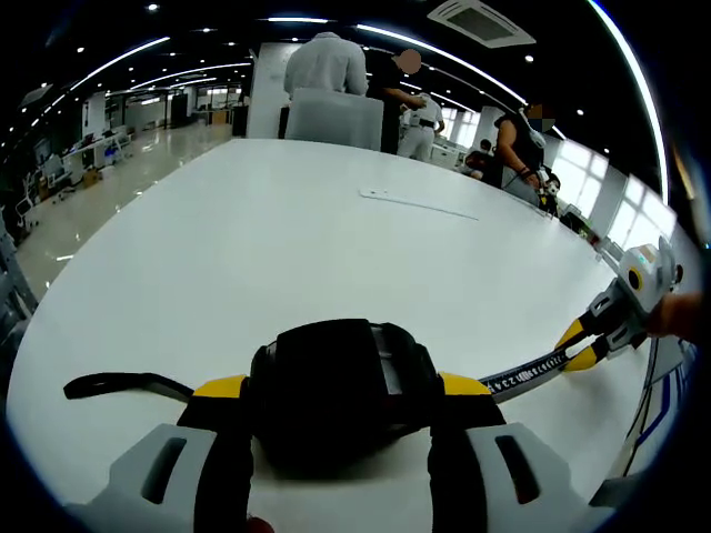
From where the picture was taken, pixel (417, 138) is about 2258 millimeters away.
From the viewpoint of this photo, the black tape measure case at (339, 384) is 72 millimeters away.
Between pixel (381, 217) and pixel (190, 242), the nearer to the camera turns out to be pixel (190, 242).
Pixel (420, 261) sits 293 millimeters from the camera.
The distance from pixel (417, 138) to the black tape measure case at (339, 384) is 2763 millimeters.
